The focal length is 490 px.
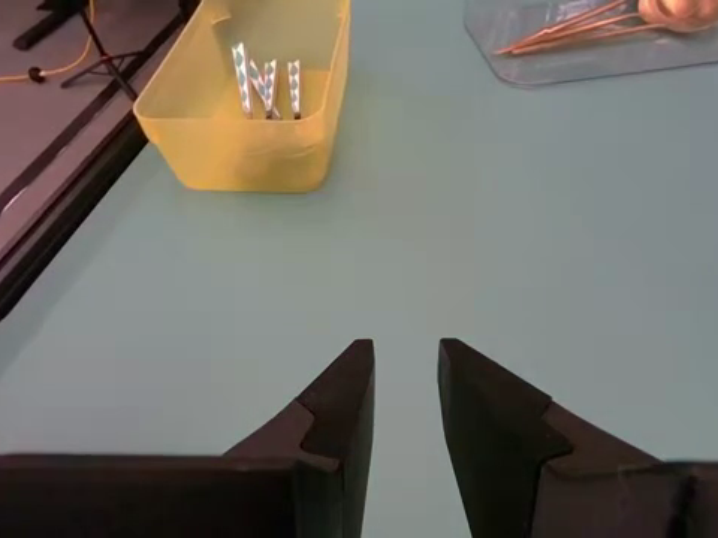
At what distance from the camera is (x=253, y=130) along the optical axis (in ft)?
1.008

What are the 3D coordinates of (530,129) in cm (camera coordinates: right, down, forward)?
(13.5, -11.0, 38.1)

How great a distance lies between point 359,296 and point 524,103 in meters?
0.234

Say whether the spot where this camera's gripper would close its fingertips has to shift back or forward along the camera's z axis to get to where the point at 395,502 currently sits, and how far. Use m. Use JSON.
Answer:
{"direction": "forward", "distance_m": 0.111}

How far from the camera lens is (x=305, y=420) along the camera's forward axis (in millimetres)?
67

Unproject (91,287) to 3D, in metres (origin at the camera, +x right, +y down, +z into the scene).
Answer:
(-0.171, 0.012, 0.308)

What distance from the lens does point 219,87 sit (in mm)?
428

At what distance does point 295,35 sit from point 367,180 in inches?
6.87

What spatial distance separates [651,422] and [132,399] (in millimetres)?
267

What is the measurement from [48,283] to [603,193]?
0.376 metres

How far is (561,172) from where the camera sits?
1.144 feet

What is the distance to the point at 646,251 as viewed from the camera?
0.984 feet

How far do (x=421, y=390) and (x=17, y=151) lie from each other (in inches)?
86.44

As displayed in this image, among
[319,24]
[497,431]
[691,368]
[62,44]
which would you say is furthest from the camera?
[62,44]

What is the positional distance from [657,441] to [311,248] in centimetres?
21.8

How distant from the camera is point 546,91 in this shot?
411 millimetres

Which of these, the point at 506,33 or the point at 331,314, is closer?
the point at 331,314

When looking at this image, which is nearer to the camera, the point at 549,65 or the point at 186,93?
the point at 186,93

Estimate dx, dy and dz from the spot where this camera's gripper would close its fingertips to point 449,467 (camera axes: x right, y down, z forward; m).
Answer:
(0.033, 0.074, 0.120)

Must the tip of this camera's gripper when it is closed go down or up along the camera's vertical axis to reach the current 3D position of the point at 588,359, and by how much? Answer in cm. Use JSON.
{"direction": "down", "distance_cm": 2.9}

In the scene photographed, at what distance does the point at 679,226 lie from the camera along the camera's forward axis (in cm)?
31.1

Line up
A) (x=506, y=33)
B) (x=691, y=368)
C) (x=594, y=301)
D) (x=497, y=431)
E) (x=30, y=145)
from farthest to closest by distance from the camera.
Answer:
(x=30, y=145) > (x=506, y=33) > (x=594, y=301) > (x=691, y=368) > (x=497, y=431)

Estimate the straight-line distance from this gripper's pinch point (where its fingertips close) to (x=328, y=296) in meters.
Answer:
0.187

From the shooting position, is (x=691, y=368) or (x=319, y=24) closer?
(x=691, y=368)

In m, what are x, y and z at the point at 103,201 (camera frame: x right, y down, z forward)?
(-0.190, -0.051, 0.358)

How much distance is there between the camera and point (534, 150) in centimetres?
36.6

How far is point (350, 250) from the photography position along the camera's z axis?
0.316 metres
